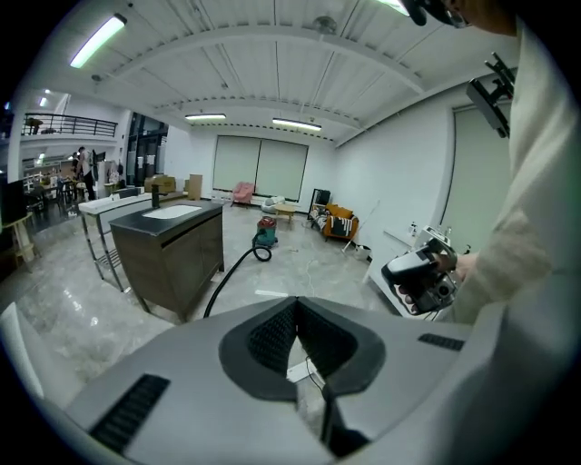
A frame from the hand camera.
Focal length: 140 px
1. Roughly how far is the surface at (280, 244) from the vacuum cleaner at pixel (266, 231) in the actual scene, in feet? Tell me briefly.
It comes to 1.3 feet.
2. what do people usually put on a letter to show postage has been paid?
A stamp
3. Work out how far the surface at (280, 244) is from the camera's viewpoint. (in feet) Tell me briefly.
I'd estimate 7.9 feet.
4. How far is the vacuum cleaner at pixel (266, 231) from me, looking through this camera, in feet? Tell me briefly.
It's 7.0 feet away.
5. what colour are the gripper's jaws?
Black
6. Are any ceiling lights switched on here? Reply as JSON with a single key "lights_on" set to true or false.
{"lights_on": true}
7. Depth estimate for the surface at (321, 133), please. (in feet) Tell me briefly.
About 13.1 feet from the camera.
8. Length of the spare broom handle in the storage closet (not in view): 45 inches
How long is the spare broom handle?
The spare broom handle is 45 inches long.
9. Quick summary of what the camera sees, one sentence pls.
A wide fisheye view over a gripper's jaws into a bright, open room with a sink cabinet, a vacuum with a hose, some seating at the back and a person at the right edge.
